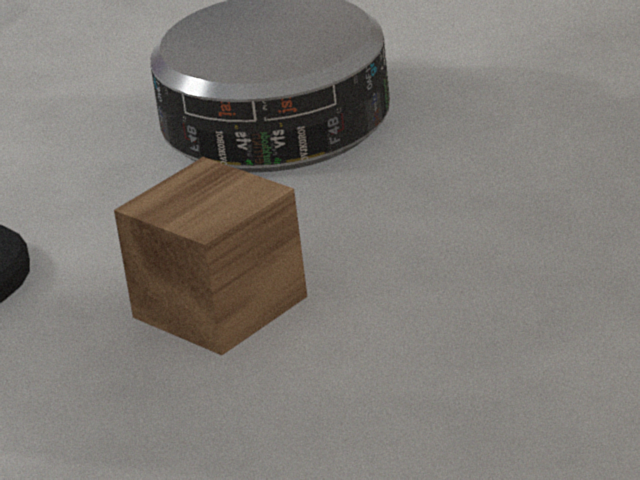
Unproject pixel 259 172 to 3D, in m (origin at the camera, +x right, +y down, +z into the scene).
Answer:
(-0.021, -0.024, 0.710)

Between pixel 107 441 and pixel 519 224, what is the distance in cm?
16.4

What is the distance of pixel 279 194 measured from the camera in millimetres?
614

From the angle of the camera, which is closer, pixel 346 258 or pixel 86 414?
pixel 86 414

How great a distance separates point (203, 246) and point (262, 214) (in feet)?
0.081

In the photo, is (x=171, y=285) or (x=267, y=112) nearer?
(x=171, y=285)

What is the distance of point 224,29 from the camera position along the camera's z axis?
28.88 inches

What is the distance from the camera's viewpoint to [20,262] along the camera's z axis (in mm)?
656

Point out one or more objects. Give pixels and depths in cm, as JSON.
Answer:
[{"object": "can", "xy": [271, 82], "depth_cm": 69.2}]

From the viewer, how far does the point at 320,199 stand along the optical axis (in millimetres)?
689

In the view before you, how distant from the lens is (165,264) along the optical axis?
61.0 centimetres

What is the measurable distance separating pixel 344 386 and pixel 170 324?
0.212 ft

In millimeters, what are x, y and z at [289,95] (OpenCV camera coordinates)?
(-10, -50, 691)

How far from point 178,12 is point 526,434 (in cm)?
33.6

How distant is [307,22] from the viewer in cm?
73.2

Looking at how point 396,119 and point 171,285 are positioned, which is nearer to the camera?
point 171,285

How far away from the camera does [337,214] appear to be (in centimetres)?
67.9

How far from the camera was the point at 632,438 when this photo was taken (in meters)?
0.555
